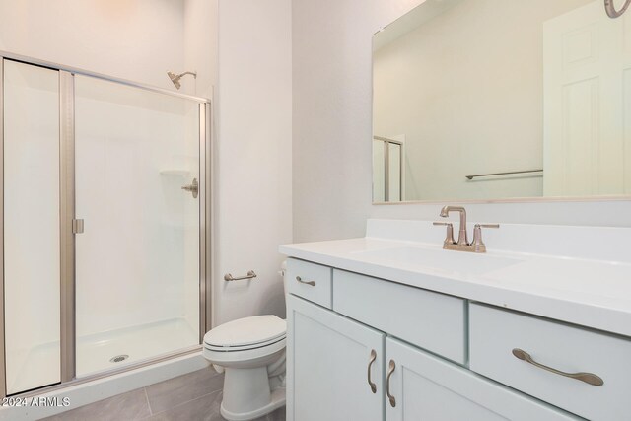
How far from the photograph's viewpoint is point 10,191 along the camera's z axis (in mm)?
1791

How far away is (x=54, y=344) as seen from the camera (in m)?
1.82

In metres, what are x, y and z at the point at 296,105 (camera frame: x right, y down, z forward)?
(-0.14, -0.75, 2.05)

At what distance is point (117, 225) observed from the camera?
2133 millimetres

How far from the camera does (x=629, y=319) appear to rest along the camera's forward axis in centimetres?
38

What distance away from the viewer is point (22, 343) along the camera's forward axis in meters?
1.72

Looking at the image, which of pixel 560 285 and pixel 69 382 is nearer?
pixel 560 285

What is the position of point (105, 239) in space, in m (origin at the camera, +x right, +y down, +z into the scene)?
(-1.51, 0.21, 2.08)

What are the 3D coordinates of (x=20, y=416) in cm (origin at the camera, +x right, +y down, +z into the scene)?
(-133, 93, 131)

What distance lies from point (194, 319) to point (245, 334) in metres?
0.79

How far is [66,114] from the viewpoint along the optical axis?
1570 mm

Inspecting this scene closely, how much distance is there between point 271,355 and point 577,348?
1179 millimetres

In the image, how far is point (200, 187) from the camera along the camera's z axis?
6.41 feet

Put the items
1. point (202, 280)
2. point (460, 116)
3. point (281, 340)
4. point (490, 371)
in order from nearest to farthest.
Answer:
point (490, 371) → point (460, 116) → point (281, 340) → point (202, 280)

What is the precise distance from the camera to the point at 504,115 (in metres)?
1.03

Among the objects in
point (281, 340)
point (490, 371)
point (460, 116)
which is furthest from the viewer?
point (281, 340)

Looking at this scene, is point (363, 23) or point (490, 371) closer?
point (490, 371)

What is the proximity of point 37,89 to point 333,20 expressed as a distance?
1.84 meters

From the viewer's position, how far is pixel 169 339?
1.98 metres

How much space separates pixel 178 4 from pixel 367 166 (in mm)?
2296

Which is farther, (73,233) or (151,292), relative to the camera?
(151,292)

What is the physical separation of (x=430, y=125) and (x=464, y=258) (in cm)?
61

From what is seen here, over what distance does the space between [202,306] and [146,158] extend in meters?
1.18
